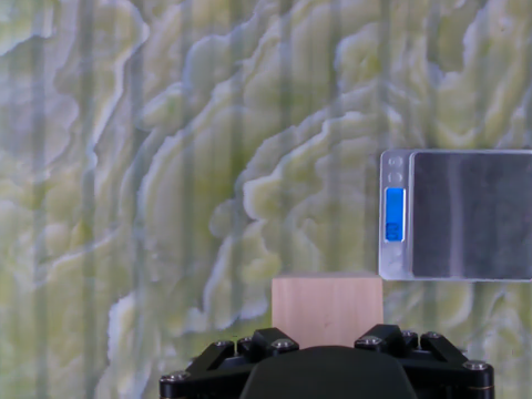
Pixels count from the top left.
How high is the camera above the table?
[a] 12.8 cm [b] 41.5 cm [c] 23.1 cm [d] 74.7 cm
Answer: b
